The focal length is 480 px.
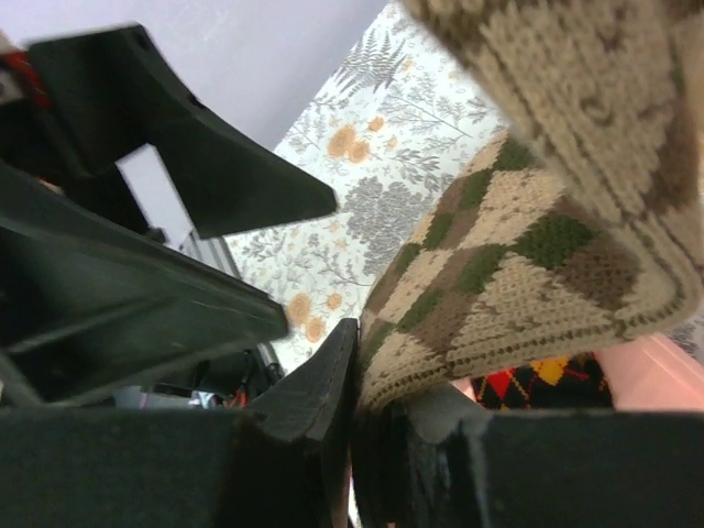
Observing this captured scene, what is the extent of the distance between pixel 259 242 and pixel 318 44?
0.30 metres

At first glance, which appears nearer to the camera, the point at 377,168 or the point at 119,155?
the point at 119,155

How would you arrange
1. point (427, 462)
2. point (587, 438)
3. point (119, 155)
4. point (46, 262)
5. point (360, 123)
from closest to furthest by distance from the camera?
1. point (587, 438)
2. point (427, 462)
3. point (46, 262)
4. point (119, 155)
5. point (360, 123)

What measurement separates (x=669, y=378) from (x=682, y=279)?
290 mm

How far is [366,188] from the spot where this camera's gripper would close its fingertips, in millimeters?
416

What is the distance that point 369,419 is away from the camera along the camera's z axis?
88 mm

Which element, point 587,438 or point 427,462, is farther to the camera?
point 427,462

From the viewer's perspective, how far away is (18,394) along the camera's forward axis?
0.473 feet

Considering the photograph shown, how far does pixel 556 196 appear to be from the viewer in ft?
0.30

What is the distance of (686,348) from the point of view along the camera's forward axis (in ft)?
0.99

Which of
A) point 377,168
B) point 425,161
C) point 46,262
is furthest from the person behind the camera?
point 377,168

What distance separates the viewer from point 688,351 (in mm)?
300

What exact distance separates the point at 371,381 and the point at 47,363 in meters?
0.11

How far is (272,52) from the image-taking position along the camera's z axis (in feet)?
2.23

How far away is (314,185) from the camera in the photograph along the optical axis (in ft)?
0.71

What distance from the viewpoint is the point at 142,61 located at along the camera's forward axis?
203 millimetres

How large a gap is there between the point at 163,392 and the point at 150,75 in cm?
35.6

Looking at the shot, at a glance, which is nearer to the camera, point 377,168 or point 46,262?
point 46,262

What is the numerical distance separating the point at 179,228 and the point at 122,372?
2.209 feet

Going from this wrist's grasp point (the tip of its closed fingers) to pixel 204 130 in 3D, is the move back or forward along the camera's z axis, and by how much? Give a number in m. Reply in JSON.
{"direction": "forward", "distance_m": 0.063}

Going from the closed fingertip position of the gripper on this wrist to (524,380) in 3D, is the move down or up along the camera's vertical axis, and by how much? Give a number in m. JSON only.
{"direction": "down", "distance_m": 0.060}

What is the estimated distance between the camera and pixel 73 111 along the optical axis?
0.18 m

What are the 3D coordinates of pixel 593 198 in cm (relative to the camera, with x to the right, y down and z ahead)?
(3.5, -0.9, 6.7)

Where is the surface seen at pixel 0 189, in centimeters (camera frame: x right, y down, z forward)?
(-9.1, -1.9, 12.6)

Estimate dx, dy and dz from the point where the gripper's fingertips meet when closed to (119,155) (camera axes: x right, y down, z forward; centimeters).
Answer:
(-10.3, -6.6, 5.4)

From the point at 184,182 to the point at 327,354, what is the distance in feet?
0.50

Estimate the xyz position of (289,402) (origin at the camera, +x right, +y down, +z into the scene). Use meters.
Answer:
(-0.010, 0.023, 0.081)
